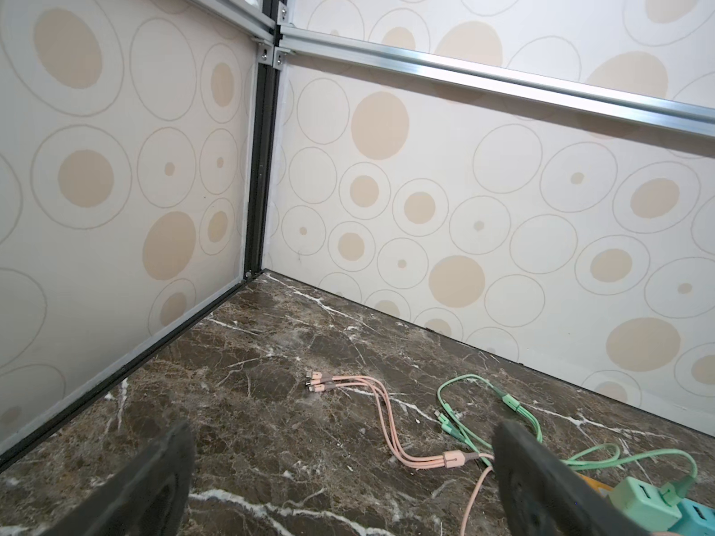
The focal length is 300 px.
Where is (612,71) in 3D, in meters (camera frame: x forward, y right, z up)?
(0.452, 0.363, 0.262)

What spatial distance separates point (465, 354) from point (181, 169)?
562 mm

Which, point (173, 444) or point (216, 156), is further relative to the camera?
point (216, 156)

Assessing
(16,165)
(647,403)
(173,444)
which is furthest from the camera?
(647,403)

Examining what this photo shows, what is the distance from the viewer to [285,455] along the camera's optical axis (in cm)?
32.9

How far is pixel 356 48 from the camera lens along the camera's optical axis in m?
0.490

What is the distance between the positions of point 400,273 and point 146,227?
0.453m

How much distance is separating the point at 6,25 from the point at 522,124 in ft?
1.998

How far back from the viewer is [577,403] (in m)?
0.536

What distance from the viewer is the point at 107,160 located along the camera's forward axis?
32.6 cm

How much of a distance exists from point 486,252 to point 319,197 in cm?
34.4

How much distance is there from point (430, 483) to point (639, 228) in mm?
501

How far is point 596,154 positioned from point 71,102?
2.246 ft

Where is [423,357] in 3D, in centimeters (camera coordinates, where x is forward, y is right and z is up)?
(53.7, 11.3, -14.7)

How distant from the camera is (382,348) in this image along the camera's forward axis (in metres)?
0.531

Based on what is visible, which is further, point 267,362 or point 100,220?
point 267,362

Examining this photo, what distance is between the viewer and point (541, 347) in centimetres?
61.9

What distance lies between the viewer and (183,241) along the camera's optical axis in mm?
480

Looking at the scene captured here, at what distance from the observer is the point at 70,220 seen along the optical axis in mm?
306

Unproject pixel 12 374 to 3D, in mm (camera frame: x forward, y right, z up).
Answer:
(292, -358, -104)

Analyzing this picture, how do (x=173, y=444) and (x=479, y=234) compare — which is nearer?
(x=173, y=444)

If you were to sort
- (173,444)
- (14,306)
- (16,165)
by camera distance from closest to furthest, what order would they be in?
(173,444), (16,165), (14,306)

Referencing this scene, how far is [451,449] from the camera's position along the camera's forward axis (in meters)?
0.392
